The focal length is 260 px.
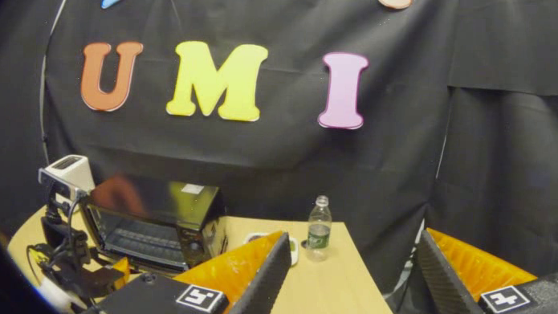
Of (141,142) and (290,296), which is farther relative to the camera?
(141,142)

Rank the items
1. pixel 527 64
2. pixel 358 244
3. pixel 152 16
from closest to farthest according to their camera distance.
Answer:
pixel 527 64 < pixel 152 16 < pixel 358 244

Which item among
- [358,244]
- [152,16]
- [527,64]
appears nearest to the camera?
[527,64]

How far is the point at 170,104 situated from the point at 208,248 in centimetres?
61.3

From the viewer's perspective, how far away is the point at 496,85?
0.547m

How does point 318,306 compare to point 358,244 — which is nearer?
point 318,306

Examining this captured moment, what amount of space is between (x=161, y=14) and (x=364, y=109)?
0.910 metres

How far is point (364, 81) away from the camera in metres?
0.837

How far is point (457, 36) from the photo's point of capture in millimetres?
740

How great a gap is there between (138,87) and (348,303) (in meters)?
1.014

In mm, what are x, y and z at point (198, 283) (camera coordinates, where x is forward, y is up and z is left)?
(97, -62, 39)

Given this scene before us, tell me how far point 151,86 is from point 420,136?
104.0cm

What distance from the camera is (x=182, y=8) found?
81.0cm

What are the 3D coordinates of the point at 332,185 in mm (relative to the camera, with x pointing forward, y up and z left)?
(941, -119, -195)

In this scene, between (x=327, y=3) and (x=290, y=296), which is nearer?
(x=290, y=296)

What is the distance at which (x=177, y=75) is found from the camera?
863 mm

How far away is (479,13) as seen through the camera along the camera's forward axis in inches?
23.40

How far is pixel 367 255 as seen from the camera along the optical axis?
1042 millimetres

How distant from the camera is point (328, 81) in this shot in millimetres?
856

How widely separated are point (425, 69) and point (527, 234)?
758mm

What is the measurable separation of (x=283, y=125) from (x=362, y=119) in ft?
0.932

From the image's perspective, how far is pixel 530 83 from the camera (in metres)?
0.413

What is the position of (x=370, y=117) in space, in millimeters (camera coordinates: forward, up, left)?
(882, 160, -326)
